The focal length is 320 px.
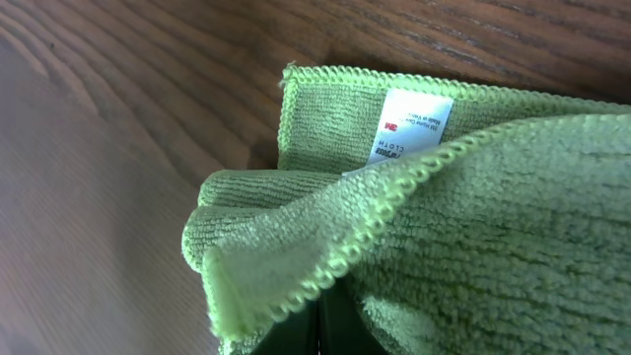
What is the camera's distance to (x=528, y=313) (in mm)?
74

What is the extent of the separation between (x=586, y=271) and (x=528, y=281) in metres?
0.012

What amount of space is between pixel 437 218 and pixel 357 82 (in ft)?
0.181

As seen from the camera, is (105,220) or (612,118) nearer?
(612,118)

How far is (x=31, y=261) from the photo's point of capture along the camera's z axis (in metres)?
0.239

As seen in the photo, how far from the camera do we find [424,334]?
0.083 m

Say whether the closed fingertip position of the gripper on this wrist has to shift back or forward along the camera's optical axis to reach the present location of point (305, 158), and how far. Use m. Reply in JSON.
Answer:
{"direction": "forward", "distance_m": 0.031}

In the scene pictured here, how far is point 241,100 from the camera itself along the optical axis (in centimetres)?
14.2

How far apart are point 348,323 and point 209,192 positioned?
8.0 centimetres

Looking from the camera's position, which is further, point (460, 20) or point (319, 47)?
point (319, 47)

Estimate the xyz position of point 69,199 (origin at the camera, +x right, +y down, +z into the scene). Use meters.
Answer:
(-0.161, 0.016, 0.210)

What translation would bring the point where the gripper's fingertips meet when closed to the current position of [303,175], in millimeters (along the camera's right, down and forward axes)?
(-3, -35, 24)

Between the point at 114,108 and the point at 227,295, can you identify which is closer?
the point at 227,295

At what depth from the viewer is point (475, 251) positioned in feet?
0.264

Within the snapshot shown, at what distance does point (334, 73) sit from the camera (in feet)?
0.382

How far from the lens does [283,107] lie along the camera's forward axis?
12.7 cm

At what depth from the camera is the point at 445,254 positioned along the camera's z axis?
0.271ft

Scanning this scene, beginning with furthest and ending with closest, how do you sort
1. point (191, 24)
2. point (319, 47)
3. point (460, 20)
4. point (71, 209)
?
point (71, 209), point (191, 24), point (319, 47), point (460, 20)

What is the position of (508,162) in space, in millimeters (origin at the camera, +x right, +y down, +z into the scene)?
(49, -4, 80)

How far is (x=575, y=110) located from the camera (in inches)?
3.42

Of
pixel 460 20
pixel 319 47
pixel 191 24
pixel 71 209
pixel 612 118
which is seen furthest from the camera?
pixel 71 209

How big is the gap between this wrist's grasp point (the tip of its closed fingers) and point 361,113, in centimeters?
6.3

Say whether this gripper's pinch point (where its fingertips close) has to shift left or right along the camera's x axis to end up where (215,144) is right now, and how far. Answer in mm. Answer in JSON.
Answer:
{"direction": "left", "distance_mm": 45}

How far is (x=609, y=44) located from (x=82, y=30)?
252 millimetres

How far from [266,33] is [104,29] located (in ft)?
0.381

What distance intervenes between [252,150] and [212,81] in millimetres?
40

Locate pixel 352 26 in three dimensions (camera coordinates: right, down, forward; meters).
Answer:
(0.015, -0.055, 0.118)
